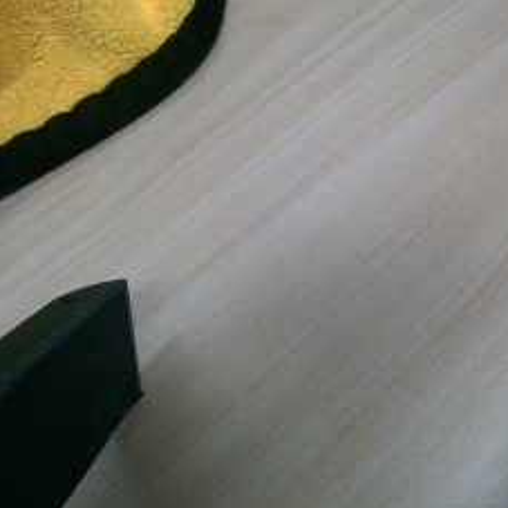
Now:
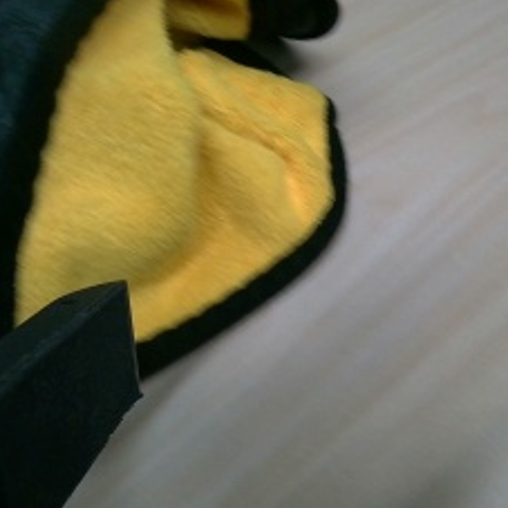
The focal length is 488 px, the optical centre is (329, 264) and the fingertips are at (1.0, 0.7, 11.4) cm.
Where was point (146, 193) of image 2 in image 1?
out of view
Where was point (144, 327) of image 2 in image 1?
out of view
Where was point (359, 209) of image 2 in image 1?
[236, 28]
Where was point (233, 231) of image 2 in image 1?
[60, 45]
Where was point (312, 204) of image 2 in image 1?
[166, 10]
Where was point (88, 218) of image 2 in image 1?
out of view
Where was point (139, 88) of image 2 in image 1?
out of view
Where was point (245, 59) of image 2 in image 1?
out of view
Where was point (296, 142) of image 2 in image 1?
out of view
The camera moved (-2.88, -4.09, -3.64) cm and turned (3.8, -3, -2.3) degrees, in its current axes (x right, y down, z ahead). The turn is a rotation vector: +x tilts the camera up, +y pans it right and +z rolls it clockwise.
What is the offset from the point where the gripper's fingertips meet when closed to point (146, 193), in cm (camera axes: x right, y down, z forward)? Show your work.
In image 1: out of view, so can't triangulate
Depth: about 14.4 cm
Right of the camera = (x - centre x) * depth / focal length = (146 - 329) * 14.4 / 488 = -5.4 cm
Down from the camera = (y - centre y) * depth / focal length = (193 - 264) * 14.4 / 488 = -2.1 cm
Offset = (right, down, depth) - fingertips = (-5.4, -2.1, 14.4) - (1.0, 0.7, 11.4) = (-6.4, -2.8, 3.0) cm
Between the fingers? no
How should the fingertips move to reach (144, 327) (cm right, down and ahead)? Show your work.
In image 1: out of view, so can't triangulate
Depth: about 15.7 cm
Right of the camera = (x - centre x) * depth / focal length = (144 - 329) * 15.7 / 488 = -6.0 cm
Down from the camera = (y - centre y) * depth / focal length = (327 - 264) * 15.7 / 488 = 2.0 cm
Offset = (right, down, depth) - fingertips = (-6.0, 2.0, 15.7) - (1.0, 0.7, 11.4) = (-7.0, 1.3, 4.3) cm
Between the fingers? no
